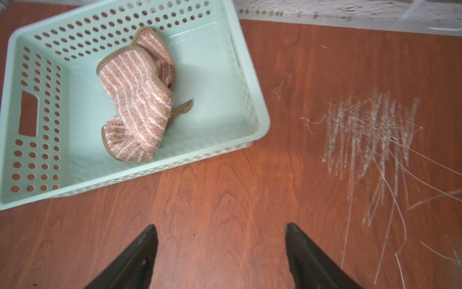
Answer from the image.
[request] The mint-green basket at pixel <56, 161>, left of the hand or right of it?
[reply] left
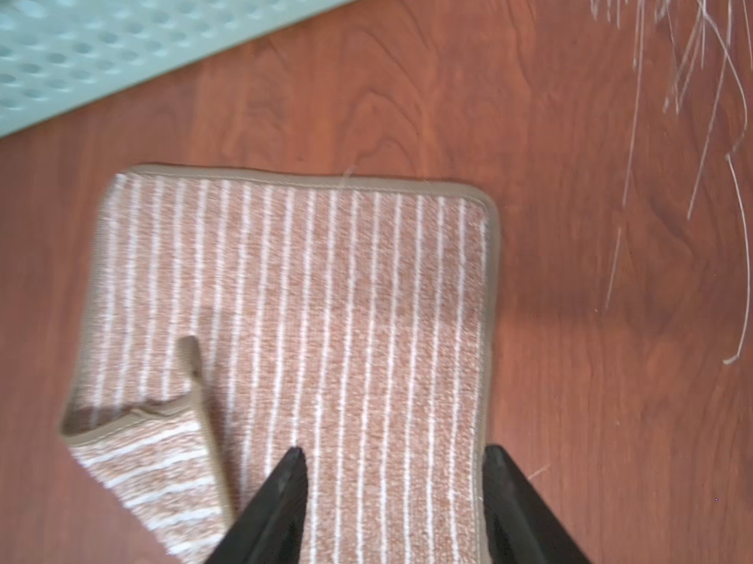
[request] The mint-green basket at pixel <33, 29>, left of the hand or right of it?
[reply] left
